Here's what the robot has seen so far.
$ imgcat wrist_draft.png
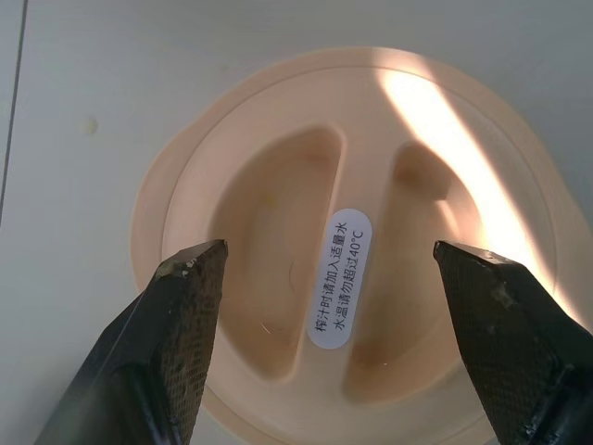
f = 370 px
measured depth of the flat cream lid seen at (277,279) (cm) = 12.7
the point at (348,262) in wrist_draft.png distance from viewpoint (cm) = 10.1
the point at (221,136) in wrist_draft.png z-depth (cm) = 11.7
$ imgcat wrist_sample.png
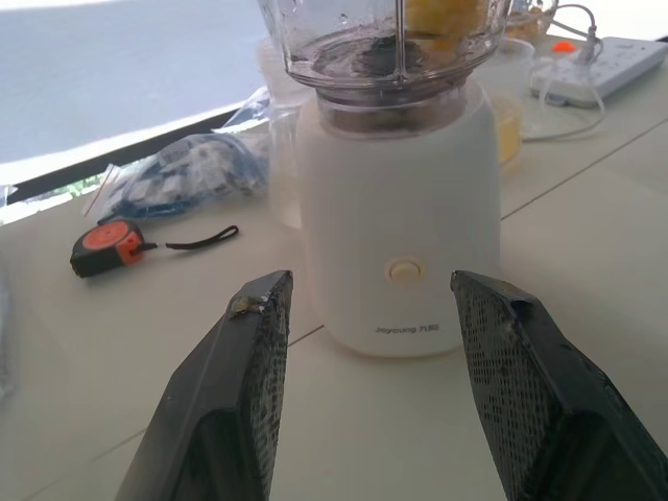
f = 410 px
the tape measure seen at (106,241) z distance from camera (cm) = 40.0
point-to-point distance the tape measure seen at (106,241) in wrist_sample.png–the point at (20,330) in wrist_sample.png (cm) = 10.4
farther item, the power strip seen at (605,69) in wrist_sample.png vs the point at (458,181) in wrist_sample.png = power strip seen at (605,69) in wrist_sample.png
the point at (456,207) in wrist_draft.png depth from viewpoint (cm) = 11.3
